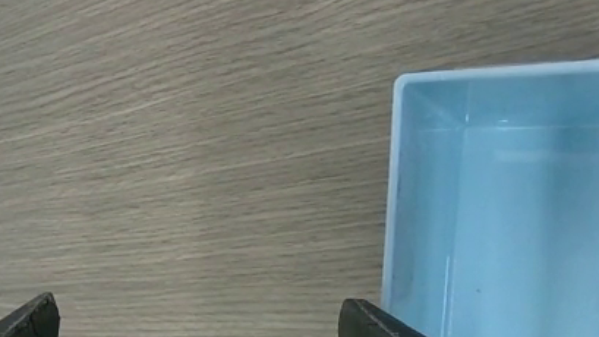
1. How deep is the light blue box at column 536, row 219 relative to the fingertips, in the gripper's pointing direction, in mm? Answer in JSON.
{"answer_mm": 41}
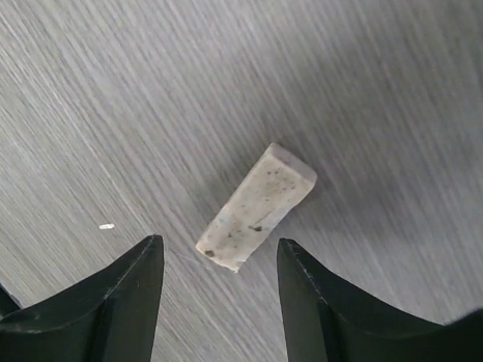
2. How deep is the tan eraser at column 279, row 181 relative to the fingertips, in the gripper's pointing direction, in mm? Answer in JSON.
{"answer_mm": 14}
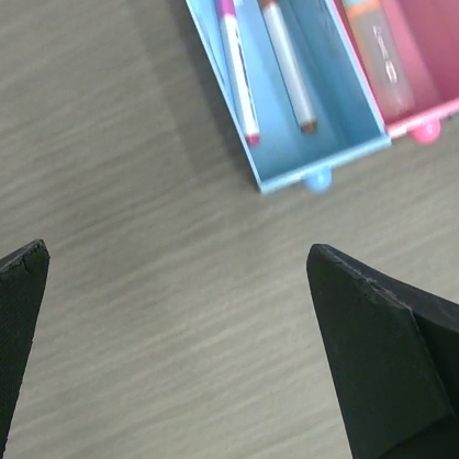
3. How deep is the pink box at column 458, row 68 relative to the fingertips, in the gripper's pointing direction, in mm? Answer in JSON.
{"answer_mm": 150}
